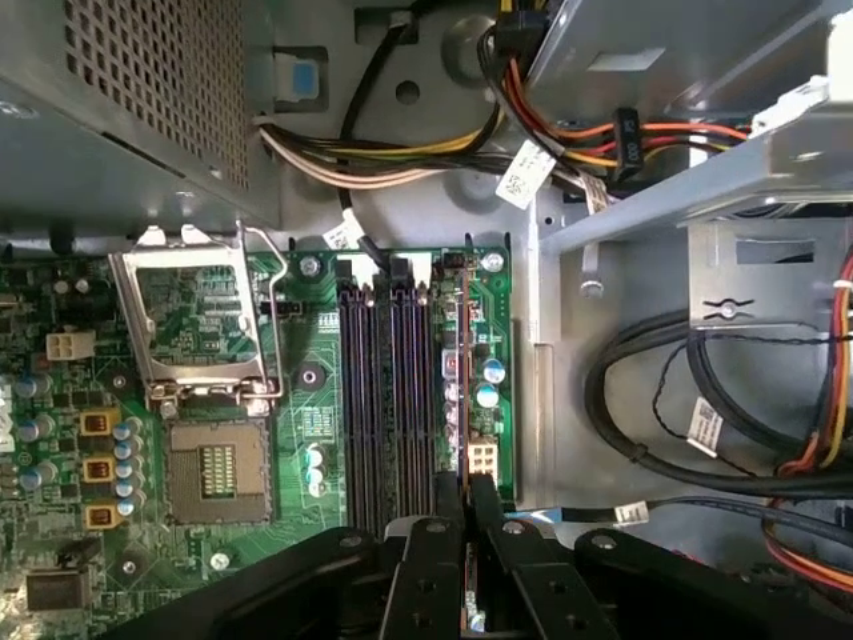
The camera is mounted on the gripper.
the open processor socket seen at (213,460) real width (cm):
4
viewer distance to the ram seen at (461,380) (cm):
20
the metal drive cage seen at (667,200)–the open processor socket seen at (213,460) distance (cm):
18
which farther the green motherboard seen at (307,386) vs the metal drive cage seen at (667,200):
green motherboard
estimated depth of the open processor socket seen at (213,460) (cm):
21
